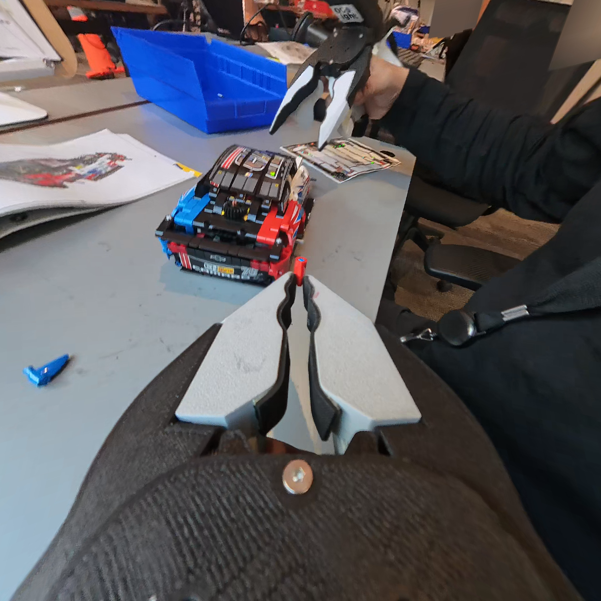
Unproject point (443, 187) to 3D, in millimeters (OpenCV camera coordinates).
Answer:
(591, -467, 1040)

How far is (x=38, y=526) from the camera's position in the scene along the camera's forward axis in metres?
0.12

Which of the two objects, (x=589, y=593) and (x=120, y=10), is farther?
(x=120, y=10)

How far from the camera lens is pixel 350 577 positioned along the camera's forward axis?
0.127 ft

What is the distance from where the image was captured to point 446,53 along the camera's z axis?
6.852 ft

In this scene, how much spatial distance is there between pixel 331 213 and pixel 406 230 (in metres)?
0.98

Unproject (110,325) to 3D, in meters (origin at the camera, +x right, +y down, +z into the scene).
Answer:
(-0.150, 0.020, 0.199)

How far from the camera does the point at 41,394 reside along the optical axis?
16.1 centimetres

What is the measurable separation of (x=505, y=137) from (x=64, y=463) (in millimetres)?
562

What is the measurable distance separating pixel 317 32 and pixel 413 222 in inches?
30.91

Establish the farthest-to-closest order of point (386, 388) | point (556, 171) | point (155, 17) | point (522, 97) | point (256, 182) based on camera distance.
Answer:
point (155, 17) → point (522, 97) → point (556, 171) → point (256, 182) → point (386, 388)

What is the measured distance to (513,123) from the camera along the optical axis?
347mm

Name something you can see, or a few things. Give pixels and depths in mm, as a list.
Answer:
- grey table (81, 309): 204 mm
- small red pin (300, 266): 153 mm

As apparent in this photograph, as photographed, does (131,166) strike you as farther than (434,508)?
Yes

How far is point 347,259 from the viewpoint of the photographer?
0.977 ft

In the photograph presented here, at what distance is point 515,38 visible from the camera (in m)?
0.97

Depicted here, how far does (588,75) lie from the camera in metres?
1.78

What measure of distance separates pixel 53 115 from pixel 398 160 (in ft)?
2.12
